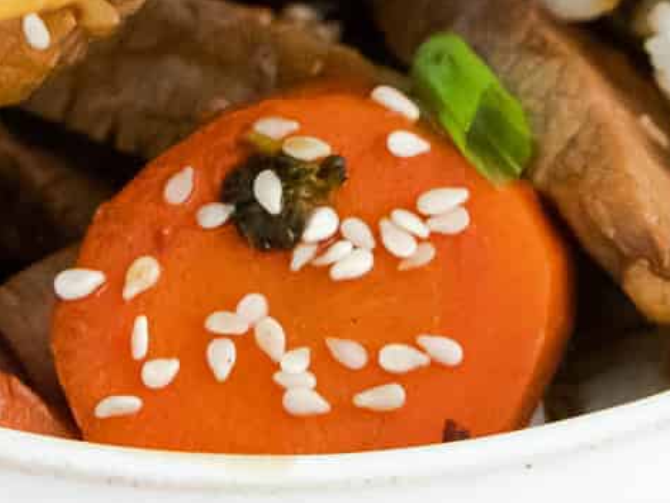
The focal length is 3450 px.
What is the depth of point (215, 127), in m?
0.259
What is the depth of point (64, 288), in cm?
24.9
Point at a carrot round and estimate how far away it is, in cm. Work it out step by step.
Position in the image: (348, 319)
Opposite edges: (57, 319), (570, 272)
Apparent size = √((570 − 57)² + (319 − 272)²) = 515 px
Real size ≈ 3.7 cm
Depth = focal length × real size / apparent size = 3450 × 3.7 / 515 = 24.8 cm
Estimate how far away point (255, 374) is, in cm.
24.8
